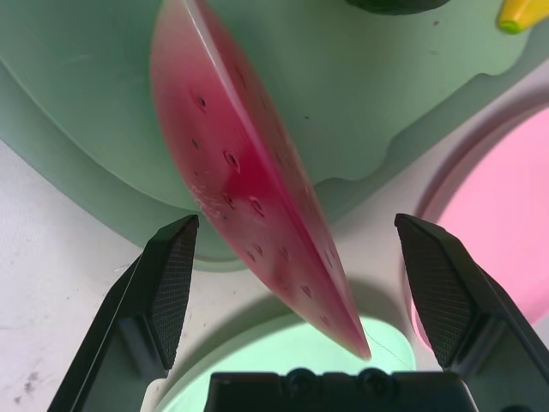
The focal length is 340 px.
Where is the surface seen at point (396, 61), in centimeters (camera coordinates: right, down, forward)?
(6.2, -7.1, 16.4)

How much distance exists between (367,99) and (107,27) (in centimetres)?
11.8

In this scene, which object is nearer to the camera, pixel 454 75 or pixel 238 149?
pixel 238 149

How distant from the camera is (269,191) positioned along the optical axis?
0.093m

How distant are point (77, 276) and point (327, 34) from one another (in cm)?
16.1

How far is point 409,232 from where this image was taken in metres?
0.114

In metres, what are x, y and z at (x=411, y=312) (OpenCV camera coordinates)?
(0.103, 0.078, 0.244)

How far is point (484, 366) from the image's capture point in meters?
0.079

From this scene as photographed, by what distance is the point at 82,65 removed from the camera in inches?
5.05

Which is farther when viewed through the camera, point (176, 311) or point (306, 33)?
point (306, 33)

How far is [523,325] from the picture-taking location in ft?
0.234

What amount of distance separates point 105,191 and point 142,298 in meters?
0.086

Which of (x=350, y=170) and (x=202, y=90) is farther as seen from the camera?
(x=350, y=170)

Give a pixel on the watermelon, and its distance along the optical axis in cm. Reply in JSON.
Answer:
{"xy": [249, 172], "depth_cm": 9.3}

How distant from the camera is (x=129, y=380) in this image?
3.04 inches

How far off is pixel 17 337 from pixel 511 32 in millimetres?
288

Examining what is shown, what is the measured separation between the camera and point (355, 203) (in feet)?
0.623

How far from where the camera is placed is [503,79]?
0.617 ft
